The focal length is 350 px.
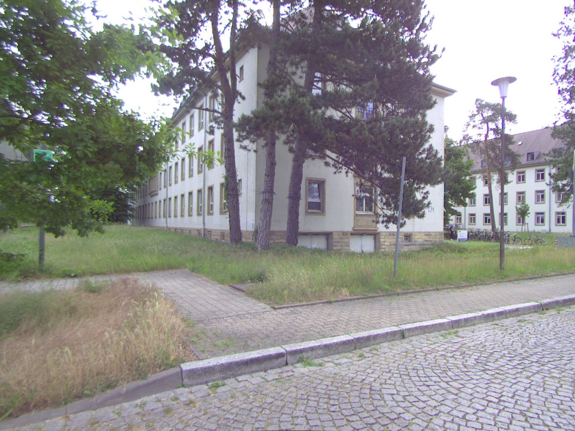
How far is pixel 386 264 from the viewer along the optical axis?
819cm

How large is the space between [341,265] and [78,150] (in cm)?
533

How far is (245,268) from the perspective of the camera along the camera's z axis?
8455 millimetres

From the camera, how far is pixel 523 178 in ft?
197

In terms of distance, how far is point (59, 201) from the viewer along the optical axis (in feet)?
17.5

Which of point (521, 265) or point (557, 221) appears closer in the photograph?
point (521, 265)

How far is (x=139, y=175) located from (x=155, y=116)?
136cm

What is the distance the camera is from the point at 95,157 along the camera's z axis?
539 cm

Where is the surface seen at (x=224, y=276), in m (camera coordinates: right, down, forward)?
(-1.47, 1.36, 8.28)

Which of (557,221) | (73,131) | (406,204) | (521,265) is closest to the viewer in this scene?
(73,131)

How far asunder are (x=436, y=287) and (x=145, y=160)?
639 cm

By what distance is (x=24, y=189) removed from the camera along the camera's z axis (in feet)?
19.8

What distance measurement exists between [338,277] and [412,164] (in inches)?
333

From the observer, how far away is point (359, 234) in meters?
24.7

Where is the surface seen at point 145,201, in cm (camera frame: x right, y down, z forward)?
(-2178, -207, 5471)

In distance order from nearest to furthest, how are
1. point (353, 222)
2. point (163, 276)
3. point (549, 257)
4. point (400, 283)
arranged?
point (400, 283)
point (163, 276)
point (549, 257)
point (353, 222)

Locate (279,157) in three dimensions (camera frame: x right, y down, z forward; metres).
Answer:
(-0.49, -3.34, 21.11)

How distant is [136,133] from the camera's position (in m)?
5.12

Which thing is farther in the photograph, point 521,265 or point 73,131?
point 521,265

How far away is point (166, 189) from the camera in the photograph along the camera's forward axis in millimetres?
41232

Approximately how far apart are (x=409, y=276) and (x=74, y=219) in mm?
6963

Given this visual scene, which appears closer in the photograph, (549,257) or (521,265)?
(521,265)

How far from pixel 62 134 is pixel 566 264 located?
46.5 ft
